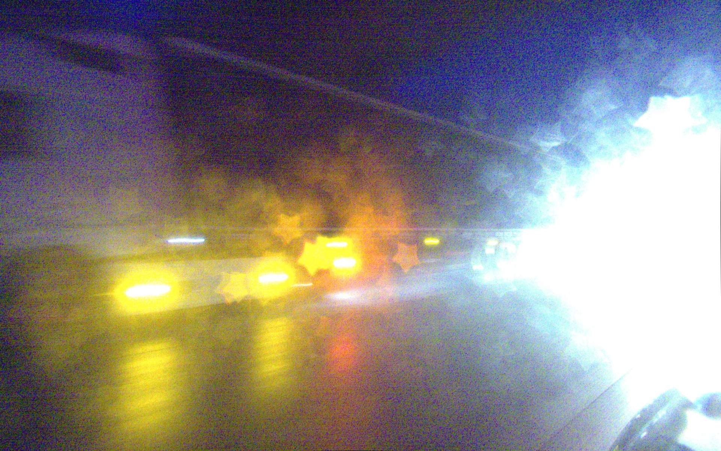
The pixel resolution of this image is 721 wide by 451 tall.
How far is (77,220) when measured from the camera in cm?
461

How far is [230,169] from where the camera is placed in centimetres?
574

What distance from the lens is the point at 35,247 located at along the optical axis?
14.3ft

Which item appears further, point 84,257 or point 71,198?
point 84,257

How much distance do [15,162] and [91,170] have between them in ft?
2.37

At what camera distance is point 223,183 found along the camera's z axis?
5817 millimetres

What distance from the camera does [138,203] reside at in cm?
504

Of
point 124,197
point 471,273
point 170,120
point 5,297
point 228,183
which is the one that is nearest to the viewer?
point 5,297

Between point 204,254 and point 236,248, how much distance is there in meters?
1.84

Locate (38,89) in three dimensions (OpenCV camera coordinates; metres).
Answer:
(-3.76, -1.50, 4.42)

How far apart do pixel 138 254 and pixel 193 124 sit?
1933 millimetres

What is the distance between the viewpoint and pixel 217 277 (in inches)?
228

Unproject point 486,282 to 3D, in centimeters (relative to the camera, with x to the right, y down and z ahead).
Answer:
(331, 148, 939)

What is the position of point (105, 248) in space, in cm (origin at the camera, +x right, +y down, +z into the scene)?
(-320, 34, 477)

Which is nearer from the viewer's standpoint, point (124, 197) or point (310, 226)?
point (124, 197)

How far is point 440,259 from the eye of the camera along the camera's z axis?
30.5 feet

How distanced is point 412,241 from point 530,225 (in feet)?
19.7

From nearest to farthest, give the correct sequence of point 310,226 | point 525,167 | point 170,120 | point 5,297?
point 5,297
point 170,120
point 310,226
point 525,167

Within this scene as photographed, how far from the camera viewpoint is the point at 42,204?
14.5ft

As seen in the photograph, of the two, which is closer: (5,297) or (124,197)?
(5,297)

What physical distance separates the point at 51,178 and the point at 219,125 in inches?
85.9

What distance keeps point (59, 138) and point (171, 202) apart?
1.46 meters

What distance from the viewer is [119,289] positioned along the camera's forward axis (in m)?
4.83
